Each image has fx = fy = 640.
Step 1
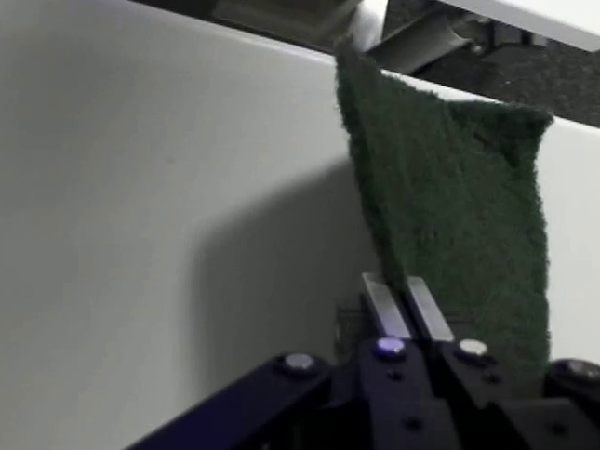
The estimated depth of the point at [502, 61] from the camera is 1.360 m.
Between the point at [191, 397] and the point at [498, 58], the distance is 1.296 m.
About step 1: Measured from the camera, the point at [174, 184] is 0.203 m away.
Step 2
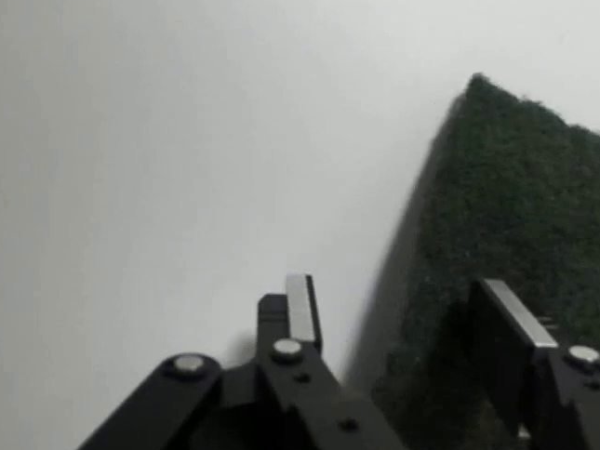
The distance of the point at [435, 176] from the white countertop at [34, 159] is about 0.109 m.
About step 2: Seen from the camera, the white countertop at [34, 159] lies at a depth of 0.164 m.
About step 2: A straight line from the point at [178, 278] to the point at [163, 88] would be 0.051 m long.
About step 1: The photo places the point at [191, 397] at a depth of 0.201 m.
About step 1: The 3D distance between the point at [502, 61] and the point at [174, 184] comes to 1.281 m.
